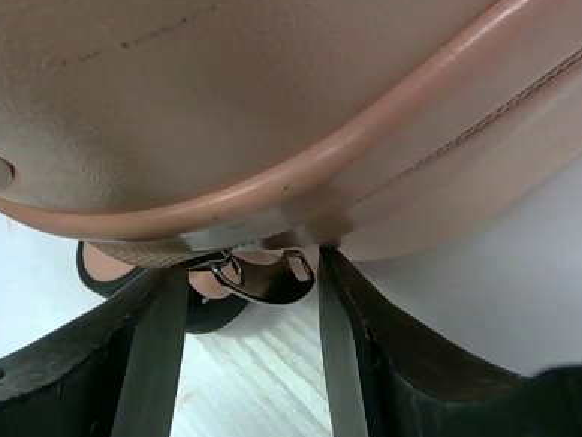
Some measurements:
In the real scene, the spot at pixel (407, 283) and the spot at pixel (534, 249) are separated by 4 centimeters, point to point.
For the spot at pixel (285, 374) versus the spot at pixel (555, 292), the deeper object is the spot at pixel (285, 374).
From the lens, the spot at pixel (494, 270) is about 19 centimeters away.
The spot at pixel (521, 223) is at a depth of 19 centimeters.
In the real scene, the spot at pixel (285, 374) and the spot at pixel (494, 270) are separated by 8 centimeters, point to point.
